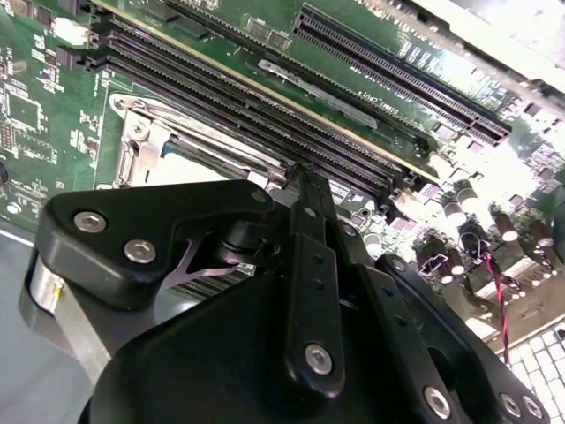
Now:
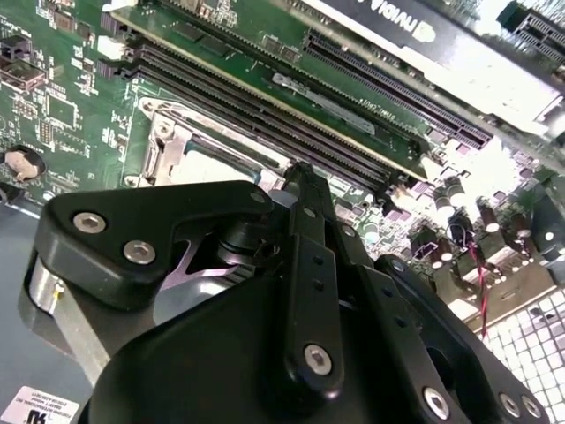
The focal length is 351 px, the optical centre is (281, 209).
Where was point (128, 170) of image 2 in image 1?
[100, 177]
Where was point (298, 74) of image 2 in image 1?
[288, 63]
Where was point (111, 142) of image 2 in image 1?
[81, 146]
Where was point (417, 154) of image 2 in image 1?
[425, 151]
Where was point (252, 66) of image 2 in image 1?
[235, 51]
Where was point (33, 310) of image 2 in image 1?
on the gripper
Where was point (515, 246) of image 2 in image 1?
[535, 256]
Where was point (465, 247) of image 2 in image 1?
[480, 259]
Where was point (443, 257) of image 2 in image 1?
[454, 271]
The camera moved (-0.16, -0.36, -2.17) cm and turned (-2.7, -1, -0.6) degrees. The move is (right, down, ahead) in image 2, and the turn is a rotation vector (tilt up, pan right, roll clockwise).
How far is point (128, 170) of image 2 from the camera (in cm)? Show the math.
Same point in image 1: (100, 177)
Lens distortion: small
Corrected for the turn = (100, 177) rotated by (2.7, 1, 0.6) degrees = (107, 159)
Parallax in x = 107 − 128 = -21 px
Pixels from centre = 107 − 281 = -174 px
Depth = (focal length × move right − pixels from centre × move ahead) ÷ parallax = (351 × (-0.16) − (-174) × (-2.17)) ÷ (-21) = (-56.16 − 377.58) ÷ (-21) = -433.74 ÷ (-21) = 20.7 cm
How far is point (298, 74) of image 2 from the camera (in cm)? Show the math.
Same point in image 1: (288, 63)
Lens distortion: small
Corrected for the turn = (288, 63) rotated by (2.7, 1, 0.6) degrees = (296, 43)
Parallax in y = 43 − 74 = -31 px
Pixels from centre = 43 − 209 = -166 px
Depth = (focal length × move down − pixels from centre × move ahead) ÷ parallax = (351 × (-0.36) − (-166) × (-2.17)) ÷ (-31) = (-126.36 − 360.22) ÷ (-31) = -486.58 ÷ (-31) = 15.7 cm
